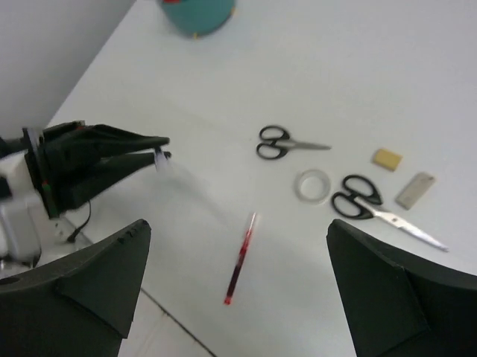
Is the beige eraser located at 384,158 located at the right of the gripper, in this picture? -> yes
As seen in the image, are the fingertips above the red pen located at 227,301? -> yes
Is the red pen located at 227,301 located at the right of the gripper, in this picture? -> no
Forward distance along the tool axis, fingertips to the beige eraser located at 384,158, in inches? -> 8.4
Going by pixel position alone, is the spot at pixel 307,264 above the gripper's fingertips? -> no
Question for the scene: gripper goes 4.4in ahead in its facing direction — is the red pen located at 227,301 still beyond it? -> no
